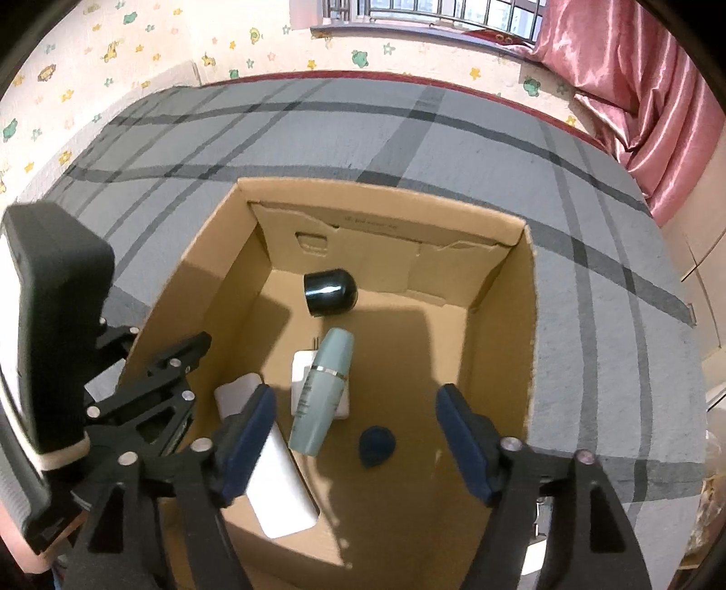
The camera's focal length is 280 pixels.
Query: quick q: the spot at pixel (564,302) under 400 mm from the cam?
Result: yes
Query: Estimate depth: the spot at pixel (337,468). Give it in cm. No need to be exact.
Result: 19 cm from the camera.
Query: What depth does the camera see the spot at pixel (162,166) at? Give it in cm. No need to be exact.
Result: The camera is 44 cm from the spot at pixel (162,166).
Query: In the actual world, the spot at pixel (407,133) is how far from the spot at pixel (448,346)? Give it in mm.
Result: ~415 mm
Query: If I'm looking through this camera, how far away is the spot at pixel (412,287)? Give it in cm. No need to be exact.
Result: Close to 24 cm.
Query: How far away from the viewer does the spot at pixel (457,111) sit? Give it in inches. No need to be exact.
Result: Roughly 19 in.
